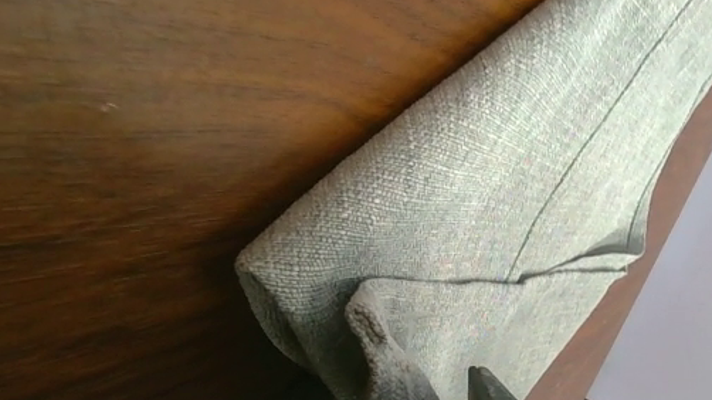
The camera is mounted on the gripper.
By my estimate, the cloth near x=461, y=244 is 18 cm from the camera.
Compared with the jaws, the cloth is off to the right.
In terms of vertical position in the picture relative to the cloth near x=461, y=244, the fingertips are further down.
